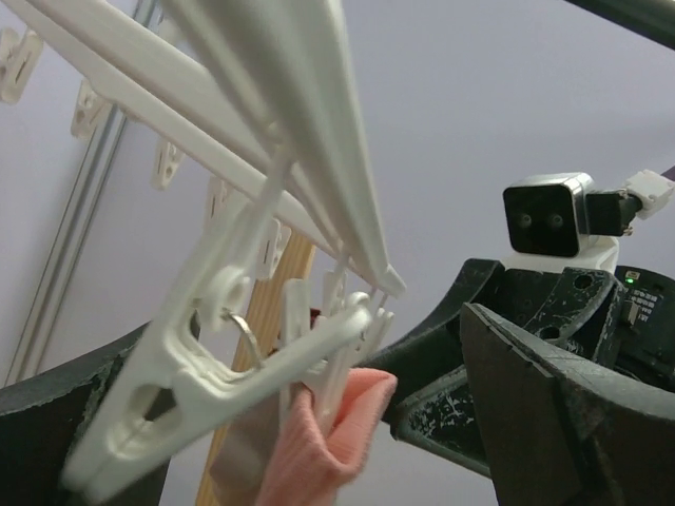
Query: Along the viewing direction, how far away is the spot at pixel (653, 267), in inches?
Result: ~30.4 in
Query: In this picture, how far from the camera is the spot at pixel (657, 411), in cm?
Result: ~6.5 cm
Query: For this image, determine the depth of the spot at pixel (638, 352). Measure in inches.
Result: ~10.0 in
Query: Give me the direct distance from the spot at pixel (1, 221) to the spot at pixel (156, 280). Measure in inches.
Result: ~8.7 in
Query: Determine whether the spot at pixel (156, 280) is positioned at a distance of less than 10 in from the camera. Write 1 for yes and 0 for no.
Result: 0
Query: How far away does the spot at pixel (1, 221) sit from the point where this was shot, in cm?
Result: ~50.6 cm
